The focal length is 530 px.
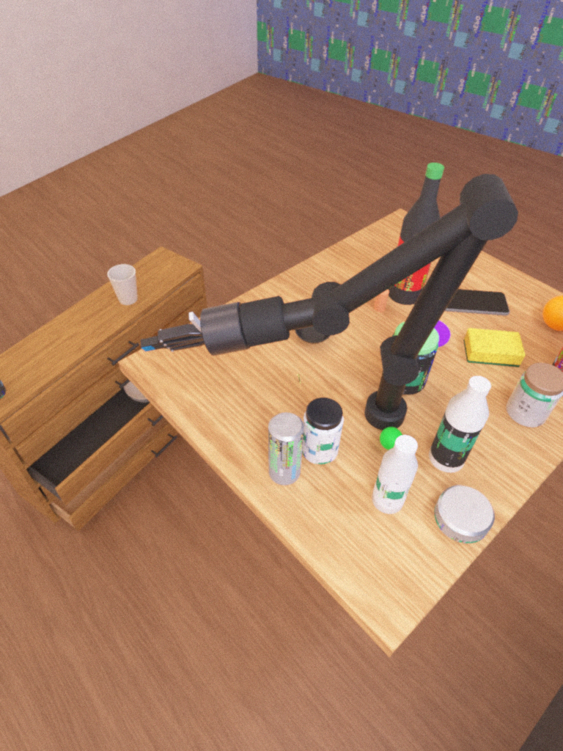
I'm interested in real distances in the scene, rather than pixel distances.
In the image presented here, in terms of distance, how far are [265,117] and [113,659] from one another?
3.745m

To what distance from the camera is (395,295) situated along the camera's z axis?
1166mm

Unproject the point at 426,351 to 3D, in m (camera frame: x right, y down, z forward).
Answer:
(0.250, -0.041, 0.911)

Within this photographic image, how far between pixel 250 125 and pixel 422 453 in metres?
3.625

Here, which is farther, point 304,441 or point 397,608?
point 304,441

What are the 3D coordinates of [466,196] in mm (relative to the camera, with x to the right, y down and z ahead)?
(228, -220, 648)

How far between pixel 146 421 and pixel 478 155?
312.4 cm

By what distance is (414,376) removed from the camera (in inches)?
32.95

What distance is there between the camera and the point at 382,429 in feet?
3.067

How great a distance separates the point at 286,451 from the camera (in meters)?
0.786

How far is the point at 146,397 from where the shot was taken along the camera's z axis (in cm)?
101.0

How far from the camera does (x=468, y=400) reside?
30.49 inches

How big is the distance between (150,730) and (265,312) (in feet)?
4.124

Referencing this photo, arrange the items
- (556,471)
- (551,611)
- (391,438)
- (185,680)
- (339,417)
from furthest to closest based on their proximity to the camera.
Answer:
(556,471) → (551,611) → (185,680) → (391,438) → (339,417)

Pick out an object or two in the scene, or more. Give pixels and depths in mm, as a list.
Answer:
- can [285, 447]: 779 mm
- sponge [493, 347]: 1035 mm

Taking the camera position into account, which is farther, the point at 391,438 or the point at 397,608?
the point at 391,438

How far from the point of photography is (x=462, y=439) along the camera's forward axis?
0.815 m

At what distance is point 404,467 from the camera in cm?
74.5
